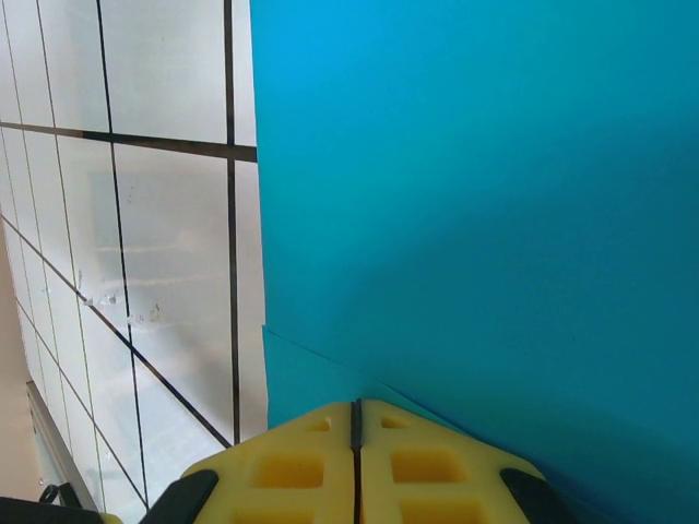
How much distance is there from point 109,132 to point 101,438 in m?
0.225

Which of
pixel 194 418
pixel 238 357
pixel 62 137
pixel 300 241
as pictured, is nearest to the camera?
pixel 300 241

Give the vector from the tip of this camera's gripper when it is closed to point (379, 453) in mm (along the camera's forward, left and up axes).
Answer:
(-25, -3, 5)

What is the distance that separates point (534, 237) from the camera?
0.061m

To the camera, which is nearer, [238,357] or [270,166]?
[270,166]

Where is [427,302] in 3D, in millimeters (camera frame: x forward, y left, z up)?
(77, -14, -6)

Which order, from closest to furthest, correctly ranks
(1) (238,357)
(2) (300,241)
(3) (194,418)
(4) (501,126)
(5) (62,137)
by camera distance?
(4) (501,126) → (2) (300,241) → (1) (238,357) → (3) (194,418) → (5) (62,137)

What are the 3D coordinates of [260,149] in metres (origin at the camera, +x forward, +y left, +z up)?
(0.105, 0.022, 0.029)

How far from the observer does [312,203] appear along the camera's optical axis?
0.308ft

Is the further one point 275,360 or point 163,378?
point 163,378

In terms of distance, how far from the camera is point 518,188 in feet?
0.202

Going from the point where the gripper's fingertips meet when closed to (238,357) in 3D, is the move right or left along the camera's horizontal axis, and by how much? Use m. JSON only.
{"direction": "left", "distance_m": 0.036}

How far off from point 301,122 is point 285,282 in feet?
0.126

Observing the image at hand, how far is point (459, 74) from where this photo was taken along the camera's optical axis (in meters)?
0.063

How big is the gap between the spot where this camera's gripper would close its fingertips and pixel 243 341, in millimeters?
52

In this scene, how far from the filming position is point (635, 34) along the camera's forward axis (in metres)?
0.048

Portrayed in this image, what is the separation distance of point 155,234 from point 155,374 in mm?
69

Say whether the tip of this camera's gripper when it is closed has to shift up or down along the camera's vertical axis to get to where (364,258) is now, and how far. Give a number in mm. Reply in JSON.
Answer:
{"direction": "up", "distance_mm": 36}

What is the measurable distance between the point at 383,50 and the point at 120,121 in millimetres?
143

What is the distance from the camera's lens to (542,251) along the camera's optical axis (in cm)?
6.1

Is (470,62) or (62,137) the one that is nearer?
(470,62)

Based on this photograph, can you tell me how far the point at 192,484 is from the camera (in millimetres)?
60

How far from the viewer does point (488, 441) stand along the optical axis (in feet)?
0.241

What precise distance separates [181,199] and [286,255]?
61 mm

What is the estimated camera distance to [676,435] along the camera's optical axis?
5.3cm

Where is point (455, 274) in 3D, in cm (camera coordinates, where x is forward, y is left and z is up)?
(7.2, -1.8, -0.1)

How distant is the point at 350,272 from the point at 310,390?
35 mm
